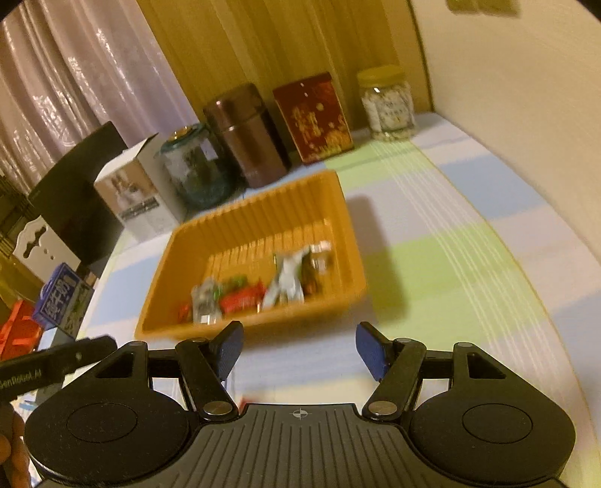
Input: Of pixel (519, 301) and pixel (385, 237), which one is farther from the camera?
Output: pixel (385, 237)
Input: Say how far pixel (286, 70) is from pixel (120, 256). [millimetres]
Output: about 553 mm
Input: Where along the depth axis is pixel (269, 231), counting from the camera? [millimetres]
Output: about 414 mm
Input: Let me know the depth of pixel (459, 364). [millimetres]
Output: about 71 mm
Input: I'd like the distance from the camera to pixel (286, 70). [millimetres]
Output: about 465 mm
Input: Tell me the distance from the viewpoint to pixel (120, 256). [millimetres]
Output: about 569 mm
